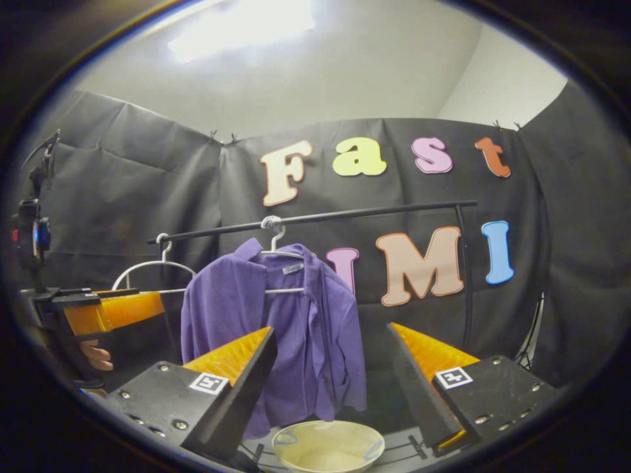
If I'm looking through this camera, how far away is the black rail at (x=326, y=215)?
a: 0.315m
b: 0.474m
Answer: b: 0.474m
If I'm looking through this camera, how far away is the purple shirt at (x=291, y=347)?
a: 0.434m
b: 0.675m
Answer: a: 0.434m
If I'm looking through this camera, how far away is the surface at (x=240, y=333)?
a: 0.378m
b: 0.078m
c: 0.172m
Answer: a: 0.378m
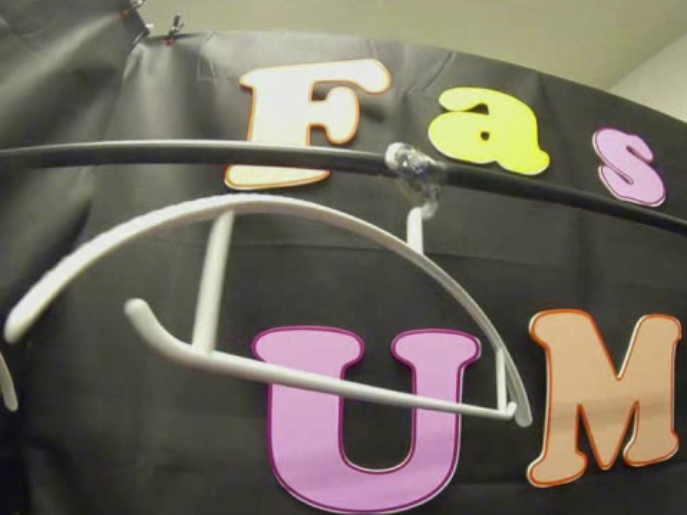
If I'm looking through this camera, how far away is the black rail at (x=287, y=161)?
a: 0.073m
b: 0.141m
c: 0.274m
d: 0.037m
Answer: c: 0.274m
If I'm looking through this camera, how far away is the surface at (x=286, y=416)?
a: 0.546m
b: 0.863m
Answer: a: 0.546m
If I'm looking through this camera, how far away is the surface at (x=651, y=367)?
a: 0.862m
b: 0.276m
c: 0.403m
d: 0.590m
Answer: d: 0.590m
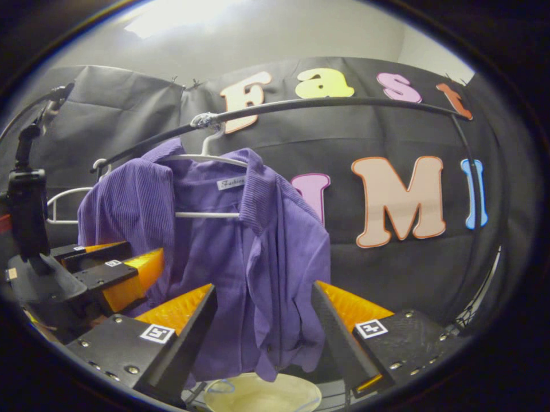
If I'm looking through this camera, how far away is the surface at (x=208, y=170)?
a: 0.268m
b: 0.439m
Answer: a: 0.268m
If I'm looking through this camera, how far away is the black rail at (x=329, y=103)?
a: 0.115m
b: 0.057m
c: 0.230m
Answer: c: 0.230m
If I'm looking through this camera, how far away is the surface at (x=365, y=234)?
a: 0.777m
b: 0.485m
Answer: b: 0.485m
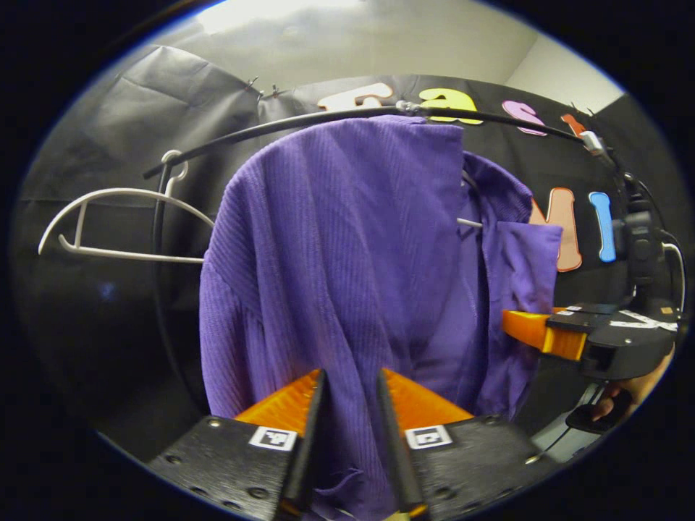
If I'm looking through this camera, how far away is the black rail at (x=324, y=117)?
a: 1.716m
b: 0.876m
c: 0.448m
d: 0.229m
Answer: d: 0.229m
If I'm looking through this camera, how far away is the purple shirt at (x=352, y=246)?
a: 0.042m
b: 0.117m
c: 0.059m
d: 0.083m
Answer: b: 0.117m
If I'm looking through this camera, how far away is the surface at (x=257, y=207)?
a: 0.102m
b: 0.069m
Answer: a: 0.102m
